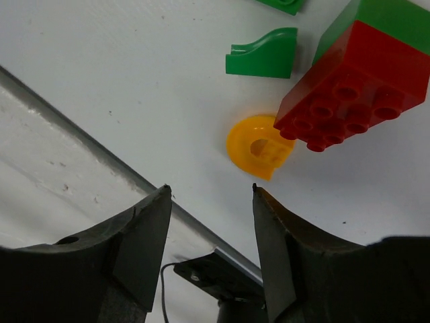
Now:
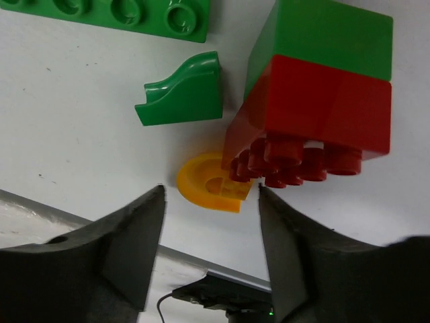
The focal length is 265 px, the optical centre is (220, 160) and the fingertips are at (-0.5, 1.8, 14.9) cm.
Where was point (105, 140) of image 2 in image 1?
[180, 89]
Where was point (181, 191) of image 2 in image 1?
[227, 149]
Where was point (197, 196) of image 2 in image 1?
[239, 156]
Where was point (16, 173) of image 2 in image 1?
[91, 106]
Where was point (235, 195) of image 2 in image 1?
[271, 161]
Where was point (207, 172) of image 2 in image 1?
[255, 133]
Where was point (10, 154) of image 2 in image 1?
[95, 87]
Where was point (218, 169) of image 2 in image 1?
[267, 130]
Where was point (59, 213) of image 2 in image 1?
[108, 155]
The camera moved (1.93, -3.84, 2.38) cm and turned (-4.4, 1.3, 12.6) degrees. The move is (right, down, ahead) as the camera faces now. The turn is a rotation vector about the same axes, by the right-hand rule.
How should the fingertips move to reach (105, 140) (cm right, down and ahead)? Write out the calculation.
Same point in image 1: (180, 89)
Lens distortion: small
With the camera's turn undone = (180, 89) rotated by (4.4, -1.3, -12.6) degrees = (156, 78)
Disparity in y = 78 - 140 = -62 px
Pixels from centre = 78 - 160 = -82 px
Depth = (focal length * move down - pixels from centre * move ahead) / disparity = (265 * (-3.84) - (-82) * 2.38) / (-62) = (-1017.6 - (-195.16)) / (-62) = -822.44 / (-62) = 13.3 cm
Right of the camera = (x - centre x) * depth / focal length = (105 - 220) * 13.3 / 265 = -5.8 cm
Down from the camera = (y - centre y) * depth / focal length = (140 - 160) * 13.3 / 265 = -1.0 cm
Offset = (right, down, depth) - fingertips = (-5.8, -1.0, 13.3) - (-0.5, 1.8, 14.9) = (-5.3, -2.8, -1.6) cm
Between the fingers? no
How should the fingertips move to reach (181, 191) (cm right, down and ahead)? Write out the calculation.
Same point in image 1: (227, 149)
Lens distortion: small
With the camera's turn undone = (227, 149) rotated by (4.4, -1.3, -12.6) degrees = (216, 128)
Disparity in y = 128 - 191 = -63 px
Pixels from centre = 128 - 160 = -32 px
Depth = (focal length * move down - pixels from centre * move ahead) / disparity = (265 * (-3.84) - (-32) * 2.38) / (-63) = (-1017.6 - (-76.16)) / (-63) = -941.44 / (-63) = 14.9 cm
Right of the camera = (x - centre x) * depth / focal length = (181 - 220) * 14.9 / 265 = -2.2 cm
Down from the camera = (y - centre y) * depth / focal length = (191 - 160) * 14.9 / 265 = 1.7 cm
Offset = (right, down, depth) - fingertips = (-2.2, 1.7, 14.9) - (-0.5, 1.8, 14.9) = (-1.7, -0.1, 0.0) cm
Between the fingers? yes
